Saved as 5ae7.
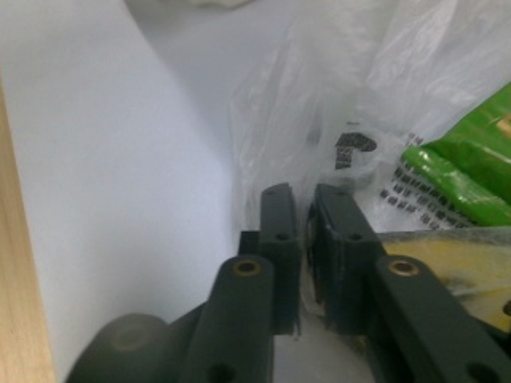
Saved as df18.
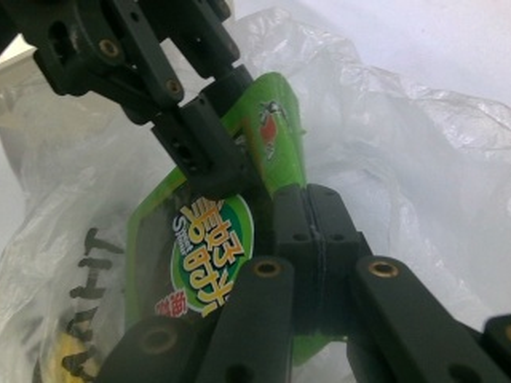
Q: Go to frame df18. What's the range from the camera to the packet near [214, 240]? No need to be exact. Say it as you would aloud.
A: Thirteen centimetres.
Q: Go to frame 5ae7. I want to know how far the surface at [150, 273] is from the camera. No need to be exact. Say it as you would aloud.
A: Thirteen centimetres.
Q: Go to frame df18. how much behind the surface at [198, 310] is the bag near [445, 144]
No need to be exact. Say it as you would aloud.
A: Nine centimetres.
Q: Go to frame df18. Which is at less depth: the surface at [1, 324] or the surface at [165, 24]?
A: The surface at [165, 24].
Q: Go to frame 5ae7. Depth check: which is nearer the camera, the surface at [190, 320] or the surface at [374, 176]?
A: The surface at [190, 320].
